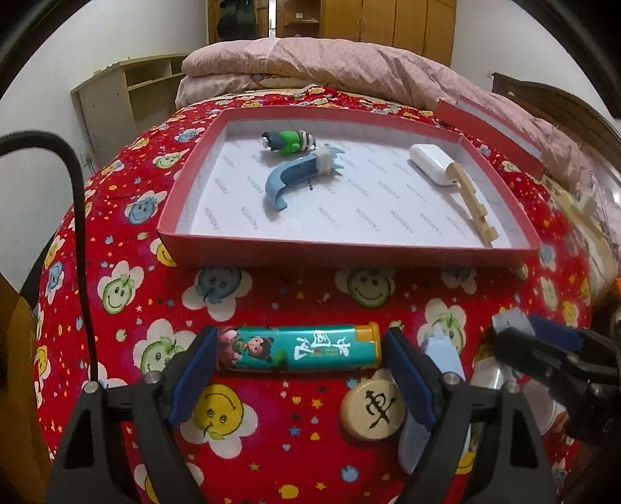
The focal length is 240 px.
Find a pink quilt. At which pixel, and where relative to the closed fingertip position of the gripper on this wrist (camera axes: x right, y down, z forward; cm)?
(330, 62), offset (9.5, -66.3, 40.6)

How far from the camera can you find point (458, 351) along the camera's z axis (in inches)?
4.35

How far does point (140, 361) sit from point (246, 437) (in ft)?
0.23

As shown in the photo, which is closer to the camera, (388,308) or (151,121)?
(388,308)

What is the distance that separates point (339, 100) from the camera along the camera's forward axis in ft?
1.29

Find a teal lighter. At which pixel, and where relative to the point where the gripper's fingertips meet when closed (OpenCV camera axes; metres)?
(294, 349), offset (-0.002, 0.004, -0.026)

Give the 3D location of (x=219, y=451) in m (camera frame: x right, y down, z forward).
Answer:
(-0.039, 0.090, 0.083)

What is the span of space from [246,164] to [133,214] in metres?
0.11

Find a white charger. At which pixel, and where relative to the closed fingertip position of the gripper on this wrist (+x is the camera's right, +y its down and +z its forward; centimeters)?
(431, 163), offset (12.3, -12.9, 5.2)

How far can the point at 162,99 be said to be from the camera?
49.02 inches

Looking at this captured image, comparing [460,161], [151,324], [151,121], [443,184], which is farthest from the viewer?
[151,121]

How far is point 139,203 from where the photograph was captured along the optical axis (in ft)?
0.53

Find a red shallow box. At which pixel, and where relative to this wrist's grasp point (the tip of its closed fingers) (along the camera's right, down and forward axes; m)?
(349, 254), offset (0.025, -0.040, -0.013)

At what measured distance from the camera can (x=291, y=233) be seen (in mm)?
148

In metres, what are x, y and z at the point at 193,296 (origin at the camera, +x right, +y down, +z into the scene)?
(-0.061, 0.018, 0.125)

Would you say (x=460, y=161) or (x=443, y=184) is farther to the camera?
(x=460, y=161)

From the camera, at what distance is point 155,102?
45.74 inches

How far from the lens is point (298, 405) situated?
99 millimetres

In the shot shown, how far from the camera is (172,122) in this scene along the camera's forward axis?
32.3cm

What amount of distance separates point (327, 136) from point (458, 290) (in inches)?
7.51

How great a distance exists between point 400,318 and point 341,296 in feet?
0.12
